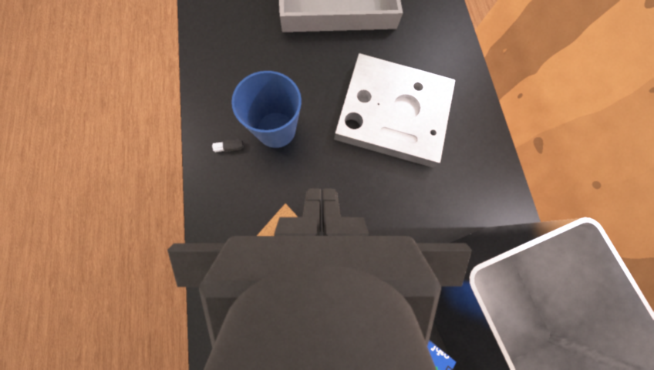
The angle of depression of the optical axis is 76 degrees.
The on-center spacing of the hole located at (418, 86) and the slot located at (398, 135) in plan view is 95 millimeters.
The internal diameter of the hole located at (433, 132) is 11 millimeters.
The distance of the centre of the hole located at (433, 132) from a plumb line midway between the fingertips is 230 millimeters.
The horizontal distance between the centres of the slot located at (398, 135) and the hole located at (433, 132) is 55 millimeters.
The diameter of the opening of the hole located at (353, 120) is 30 millimeters.
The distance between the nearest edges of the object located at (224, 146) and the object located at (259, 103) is 23 millimeters.
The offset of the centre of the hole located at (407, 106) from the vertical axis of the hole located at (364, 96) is 71 millimeters.
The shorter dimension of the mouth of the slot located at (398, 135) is 15 millimeters.
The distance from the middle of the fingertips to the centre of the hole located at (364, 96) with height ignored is 216 millimeters.
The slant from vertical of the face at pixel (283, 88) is 9 degrees.
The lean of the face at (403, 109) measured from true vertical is 90 degrees.
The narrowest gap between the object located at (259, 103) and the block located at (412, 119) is 60 millimeters.
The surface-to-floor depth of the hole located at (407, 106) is 9 millimeters.
